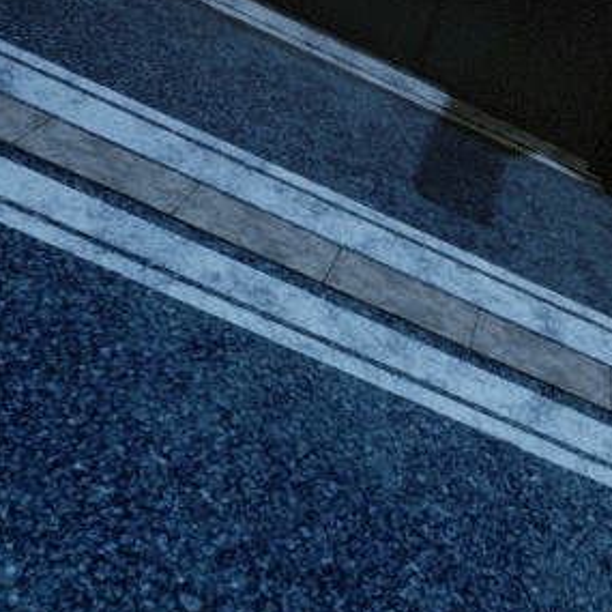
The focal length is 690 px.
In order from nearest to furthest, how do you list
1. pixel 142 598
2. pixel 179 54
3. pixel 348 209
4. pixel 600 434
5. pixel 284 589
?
pixel 142 598 → pixel 284 589 → pixel 600 434 → pixel 348 209 → pixel 179 54

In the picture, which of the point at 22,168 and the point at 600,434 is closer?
the point at 600,434

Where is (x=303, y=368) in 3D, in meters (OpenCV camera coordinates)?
(0.00, 0.45, 4.65)

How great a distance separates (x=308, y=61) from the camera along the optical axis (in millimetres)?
8689

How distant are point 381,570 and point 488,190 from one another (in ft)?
16.7

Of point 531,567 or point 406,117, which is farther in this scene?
point 406,117

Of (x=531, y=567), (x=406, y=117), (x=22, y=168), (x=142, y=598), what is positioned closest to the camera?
(x=142, y=598)

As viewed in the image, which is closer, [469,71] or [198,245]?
[198,245]

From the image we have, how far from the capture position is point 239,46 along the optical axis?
839 cm

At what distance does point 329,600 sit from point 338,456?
980 mm

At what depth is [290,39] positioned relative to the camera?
9013 mm

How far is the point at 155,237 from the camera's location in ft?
17.4

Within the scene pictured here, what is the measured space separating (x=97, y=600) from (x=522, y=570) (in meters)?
2.38

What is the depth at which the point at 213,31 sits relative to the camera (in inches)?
334

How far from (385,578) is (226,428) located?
128 centimetres

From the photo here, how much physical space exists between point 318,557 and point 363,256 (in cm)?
301

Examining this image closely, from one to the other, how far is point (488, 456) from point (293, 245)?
2311 millimetres

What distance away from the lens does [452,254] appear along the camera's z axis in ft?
20.8

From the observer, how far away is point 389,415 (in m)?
4.52

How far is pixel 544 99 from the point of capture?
9.12m

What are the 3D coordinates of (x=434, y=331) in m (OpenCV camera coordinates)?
(1.02, 0.23, 5.35)

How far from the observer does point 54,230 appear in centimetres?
503

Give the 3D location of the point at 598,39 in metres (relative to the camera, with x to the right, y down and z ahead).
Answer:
(3.51, -3.07, 8.60)
